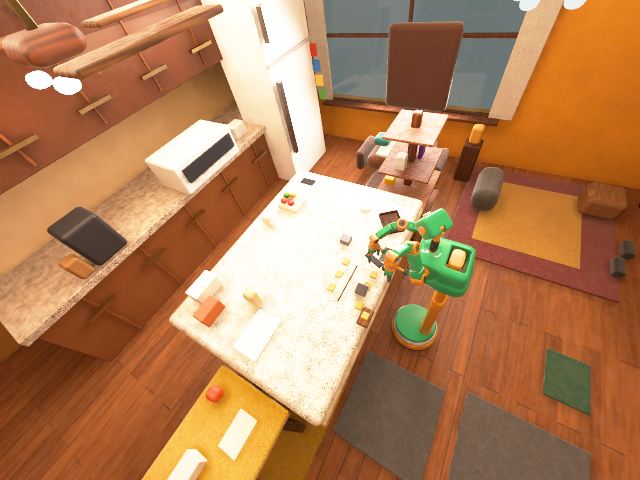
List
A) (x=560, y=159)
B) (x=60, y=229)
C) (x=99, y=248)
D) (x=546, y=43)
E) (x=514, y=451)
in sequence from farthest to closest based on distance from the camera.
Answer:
(x=560, y=159), (x=546, y=43), (x=99, y=248), (x=60, y=229), (x=514, y=451)

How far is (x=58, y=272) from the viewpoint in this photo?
243.3 cm

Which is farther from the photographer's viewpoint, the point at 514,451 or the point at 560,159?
the point at 560,159

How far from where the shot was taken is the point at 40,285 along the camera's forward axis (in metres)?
2.367

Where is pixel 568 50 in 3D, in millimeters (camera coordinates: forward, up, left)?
(2599, 1879, -2464)

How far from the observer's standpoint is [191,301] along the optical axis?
202.9cm

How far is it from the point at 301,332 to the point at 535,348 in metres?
2.118

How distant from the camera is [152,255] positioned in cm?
281.9

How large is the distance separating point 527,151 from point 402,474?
3.885 metres

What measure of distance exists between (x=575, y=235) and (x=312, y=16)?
162.75 inches

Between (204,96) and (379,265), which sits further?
(204,96)

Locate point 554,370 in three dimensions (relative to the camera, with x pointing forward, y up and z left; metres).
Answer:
(2.170, -1.080, -1.941)

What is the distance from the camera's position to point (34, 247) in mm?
2643

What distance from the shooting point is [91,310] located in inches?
97.17

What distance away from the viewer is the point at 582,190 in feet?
10.044

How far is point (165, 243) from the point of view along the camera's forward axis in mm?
2907

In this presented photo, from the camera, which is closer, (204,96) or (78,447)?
(78,447)

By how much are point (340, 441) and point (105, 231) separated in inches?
105.37

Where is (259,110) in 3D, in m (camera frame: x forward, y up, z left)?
(3.386, 1.673, 0.781)

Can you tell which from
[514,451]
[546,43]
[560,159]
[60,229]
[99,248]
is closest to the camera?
[514,451]

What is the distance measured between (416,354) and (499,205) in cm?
217.4

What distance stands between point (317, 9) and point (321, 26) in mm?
179

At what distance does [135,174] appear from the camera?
3230 millimetres
